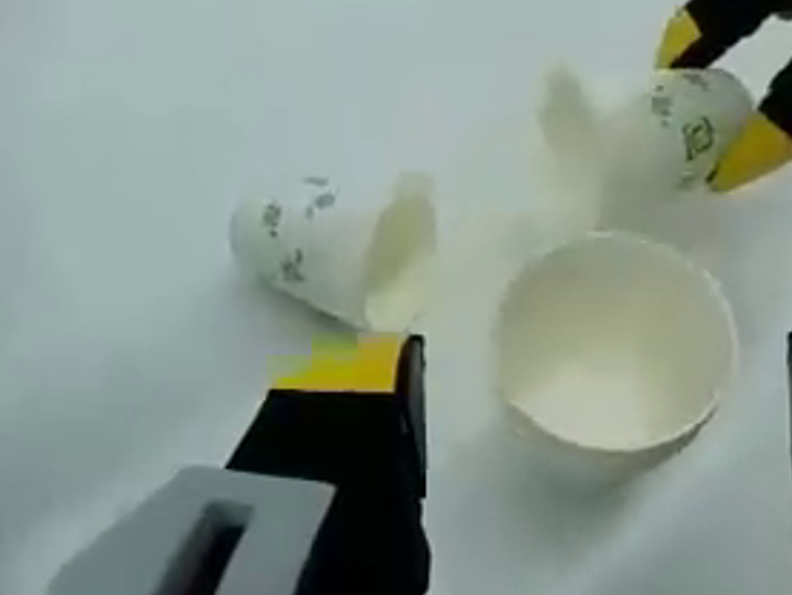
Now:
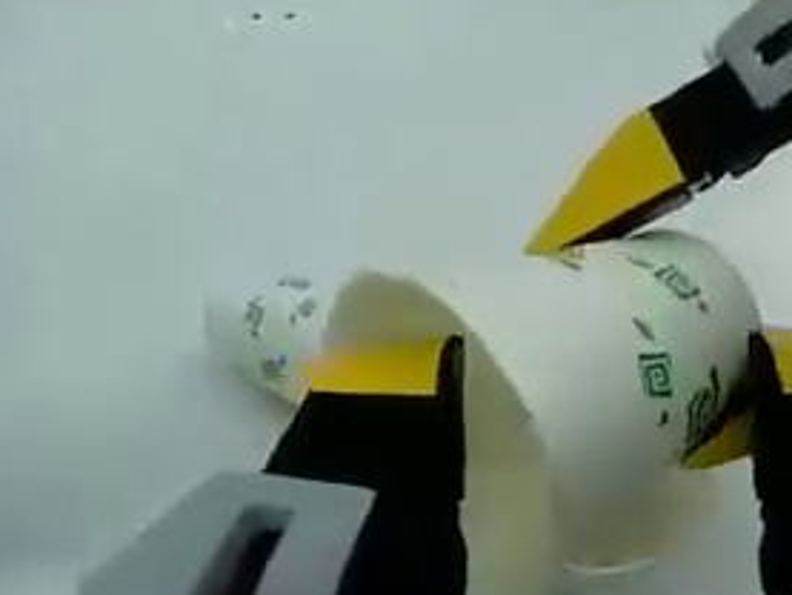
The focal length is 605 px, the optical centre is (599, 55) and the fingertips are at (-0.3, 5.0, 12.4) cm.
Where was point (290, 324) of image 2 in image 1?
[307, 218]
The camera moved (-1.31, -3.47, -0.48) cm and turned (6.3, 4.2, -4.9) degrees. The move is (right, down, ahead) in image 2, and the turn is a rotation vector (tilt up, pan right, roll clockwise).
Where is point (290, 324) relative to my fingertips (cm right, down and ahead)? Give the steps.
Match in image 1: (307, 218)
Lens distortion: too large to triangulate
Depth by eye: about 22.3 cm
Right of the camera: about -13.7 cm
Down from the camera: about 11.9 cm
From the fingertips = (right, down, depth) - fingertips = (-13.7, 11.9, 22.3) - (-0.3, 5.0, 12.4) = (-13.4, 6.9, 9.9) cm
Between the fingers? no
